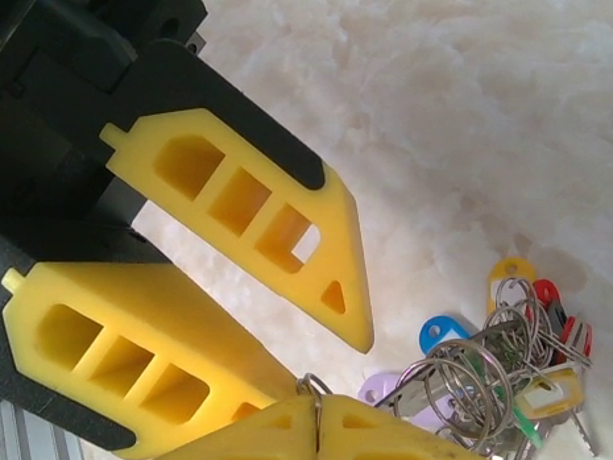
- farther of point column 125, row 363 and point column 518, row 345: point column 518, row 345
- point column 227, row 199 z distance from camera (centimetres): 10.1
- point column 9, row 158 z-depth (centimetres): 10.3
- lens-to-point column 291, row 125 distance (centimetres): 35.9
- est. distance point column 227, row 199 to point column 518, row 345 (centimetres): 15.9
